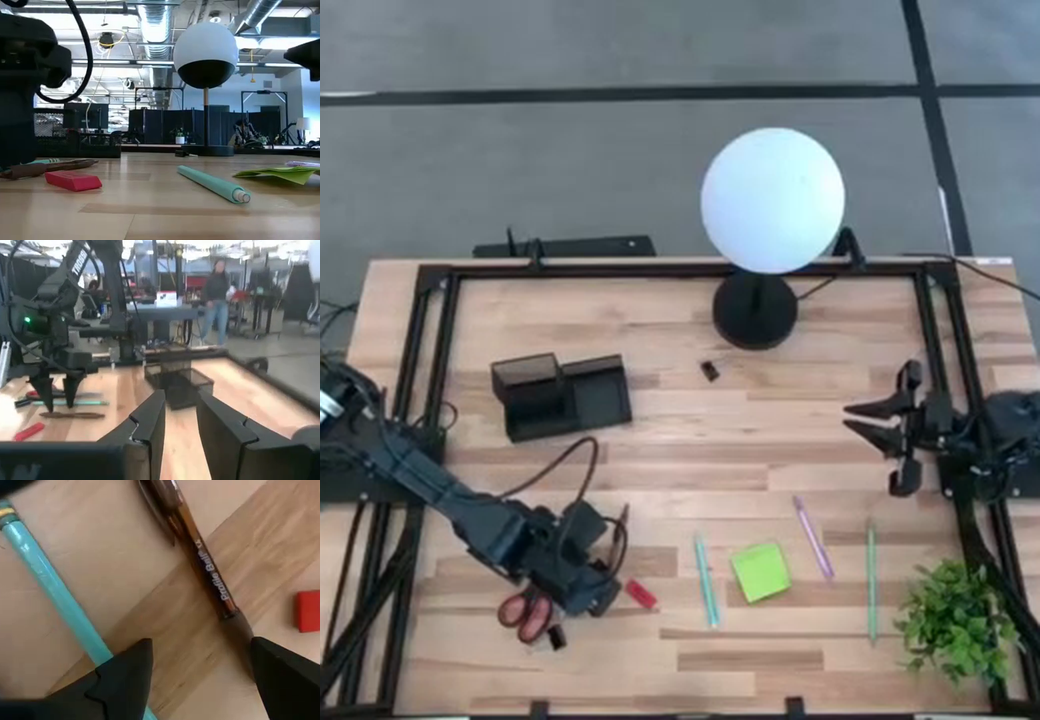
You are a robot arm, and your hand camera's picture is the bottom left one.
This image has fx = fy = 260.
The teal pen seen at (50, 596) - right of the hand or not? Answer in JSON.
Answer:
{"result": false}
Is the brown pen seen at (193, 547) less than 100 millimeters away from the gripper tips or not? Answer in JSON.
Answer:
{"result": true}
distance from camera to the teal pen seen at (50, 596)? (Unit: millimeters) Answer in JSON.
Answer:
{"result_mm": 94}
